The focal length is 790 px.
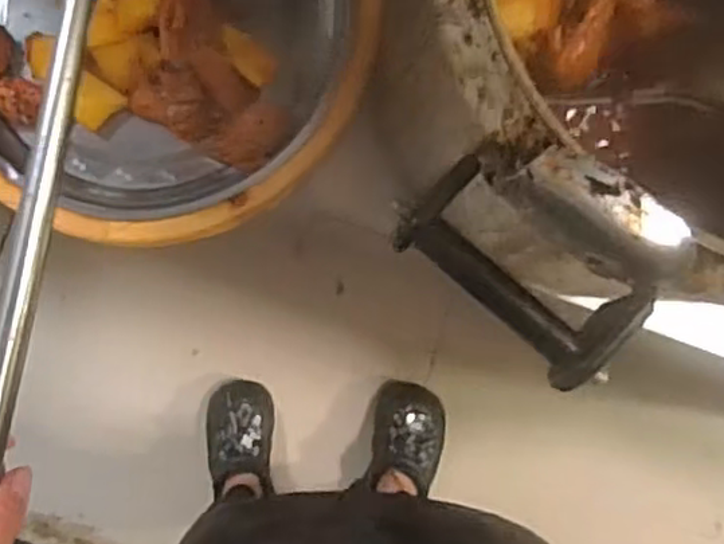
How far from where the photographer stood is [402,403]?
150.2cm

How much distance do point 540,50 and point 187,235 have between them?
27.4cm

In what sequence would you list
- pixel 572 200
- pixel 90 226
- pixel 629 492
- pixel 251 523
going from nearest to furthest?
pixel 572 200
pixel 90 226
pixel 251 523
pixel 629 492

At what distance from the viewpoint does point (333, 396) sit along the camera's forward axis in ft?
4.926

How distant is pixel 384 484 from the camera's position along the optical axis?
1381mm

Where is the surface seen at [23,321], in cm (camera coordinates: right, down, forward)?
(-16.6, 2.5, 36.5)

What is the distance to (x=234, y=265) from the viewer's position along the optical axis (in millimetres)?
1444

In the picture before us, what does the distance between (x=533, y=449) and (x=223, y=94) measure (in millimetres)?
1275

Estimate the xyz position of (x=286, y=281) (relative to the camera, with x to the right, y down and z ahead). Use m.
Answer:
(-0.145, 0.016, 1.470)

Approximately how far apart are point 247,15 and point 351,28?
0.261 feet

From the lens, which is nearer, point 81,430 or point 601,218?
point 601,218

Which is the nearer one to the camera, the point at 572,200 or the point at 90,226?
the point at 572,200

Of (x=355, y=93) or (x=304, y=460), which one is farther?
(x=304, y=460)

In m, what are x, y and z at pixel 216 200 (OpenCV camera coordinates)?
(-0.110, -0.053, 0.580)

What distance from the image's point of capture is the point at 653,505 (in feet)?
5.373

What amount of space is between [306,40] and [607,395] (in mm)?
1217

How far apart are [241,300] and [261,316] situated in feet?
0.157

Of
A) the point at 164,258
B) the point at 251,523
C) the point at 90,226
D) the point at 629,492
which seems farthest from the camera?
the point at 629,492

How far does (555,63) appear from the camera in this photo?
0.510 metres

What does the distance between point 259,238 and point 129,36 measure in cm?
87.7

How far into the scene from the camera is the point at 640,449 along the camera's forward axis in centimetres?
163.7

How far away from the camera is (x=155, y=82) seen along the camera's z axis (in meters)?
0.576

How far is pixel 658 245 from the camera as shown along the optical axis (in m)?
0.325
